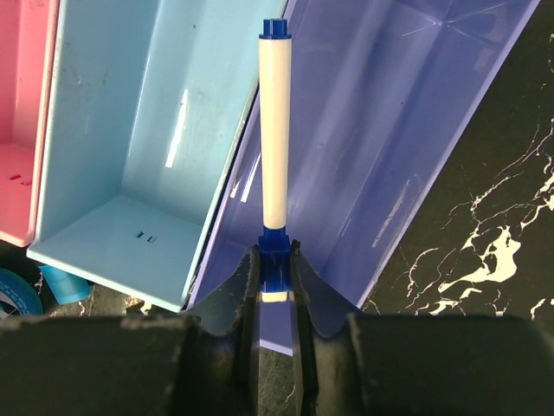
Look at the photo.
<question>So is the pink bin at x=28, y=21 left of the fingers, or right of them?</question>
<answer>Left, I think.</answer>
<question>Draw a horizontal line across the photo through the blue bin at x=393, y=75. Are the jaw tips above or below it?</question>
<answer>In the photo, the jaw tips are below the blue bin at x=393, y=75.</answer>
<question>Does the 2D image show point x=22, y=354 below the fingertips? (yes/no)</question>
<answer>Yes.</answer>
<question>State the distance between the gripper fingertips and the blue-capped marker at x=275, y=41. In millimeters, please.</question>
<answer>Distance is 86 millimeters.</answer>
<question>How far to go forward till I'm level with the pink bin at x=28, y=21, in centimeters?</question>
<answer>11.7 centimeters more.</answer>
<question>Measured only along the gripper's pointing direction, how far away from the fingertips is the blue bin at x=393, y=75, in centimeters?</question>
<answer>It's 8.7 centimeters.</answer>
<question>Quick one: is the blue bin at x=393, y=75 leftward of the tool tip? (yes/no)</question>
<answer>No.</answer>
